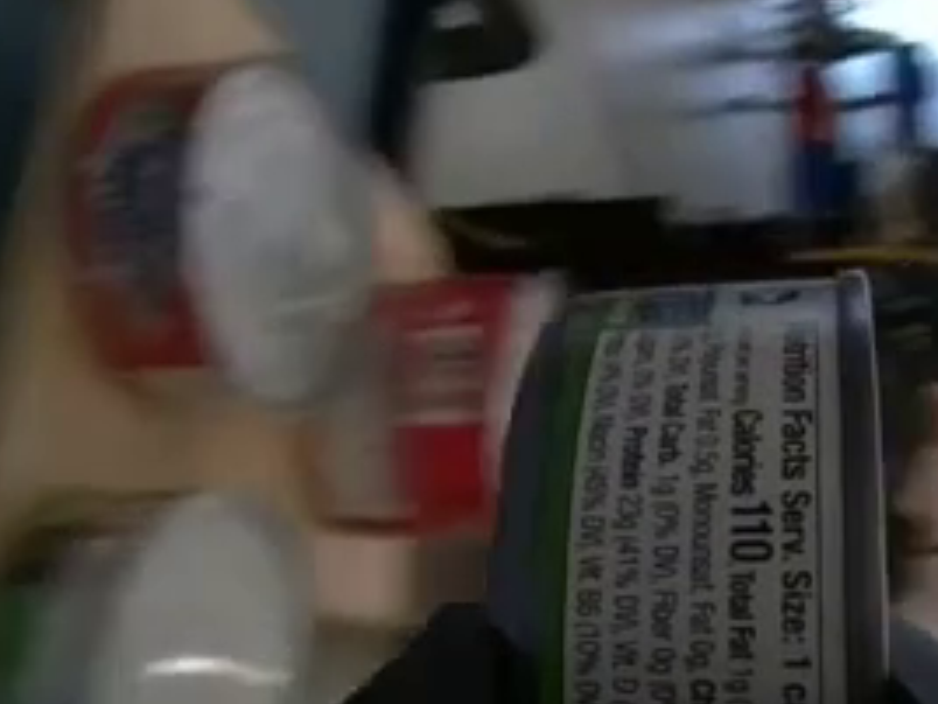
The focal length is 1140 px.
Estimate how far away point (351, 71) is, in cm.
45.8
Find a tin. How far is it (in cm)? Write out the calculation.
Location: (698, 660)
Edges: (531, 676), (888, 670)
Size in pixels = sqrt((888 - 531)^2 + (676 - 670)^2) = 357 px
Actual size: about 2.9 cm
Distance = focal length * actual size / size in pixels = 1140 * 2.9 / 357 = 9.3 cm
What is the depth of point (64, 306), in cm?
24.2
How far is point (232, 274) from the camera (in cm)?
24.9
